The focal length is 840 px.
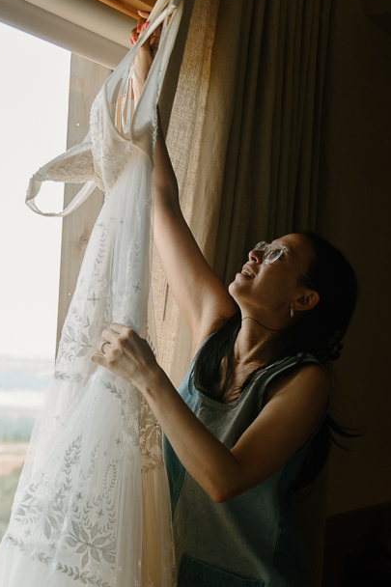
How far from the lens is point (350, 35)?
2.92 m

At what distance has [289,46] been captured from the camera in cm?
226

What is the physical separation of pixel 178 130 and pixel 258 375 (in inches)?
24.4

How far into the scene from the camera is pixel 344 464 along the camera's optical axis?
289 cm

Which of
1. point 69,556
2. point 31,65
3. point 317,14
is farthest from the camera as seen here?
point 317,14

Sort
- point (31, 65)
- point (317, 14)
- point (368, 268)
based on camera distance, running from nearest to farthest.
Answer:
point (31, 65) → point (317, 14) → point (368, 268)

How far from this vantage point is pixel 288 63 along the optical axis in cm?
226

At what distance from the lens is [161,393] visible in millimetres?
1433

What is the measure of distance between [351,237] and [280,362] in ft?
4.52

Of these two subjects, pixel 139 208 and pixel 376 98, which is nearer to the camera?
pixel 139 208

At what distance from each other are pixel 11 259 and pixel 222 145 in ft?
1.87

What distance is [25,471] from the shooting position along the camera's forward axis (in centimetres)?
144

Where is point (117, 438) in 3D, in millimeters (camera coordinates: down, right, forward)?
(248, -133, 1414)

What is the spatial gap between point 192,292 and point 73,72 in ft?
1.86

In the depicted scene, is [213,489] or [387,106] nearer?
[213,489]

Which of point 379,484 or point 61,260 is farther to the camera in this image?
point 379,484

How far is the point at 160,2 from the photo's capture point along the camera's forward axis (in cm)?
172

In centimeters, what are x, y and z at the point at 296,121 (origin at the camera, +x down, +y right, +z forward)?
(-45, 27, 230)

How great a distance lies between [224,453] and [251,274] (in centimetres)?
45

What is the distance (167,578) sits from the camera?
4.73 ft

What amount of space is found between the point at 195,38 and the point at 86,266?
728mm

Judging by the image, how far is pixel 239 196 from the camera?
206 cm

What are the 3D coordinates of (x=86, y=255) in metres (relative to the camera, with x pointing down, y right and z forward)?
(-0.07, -0.20, 1.57)
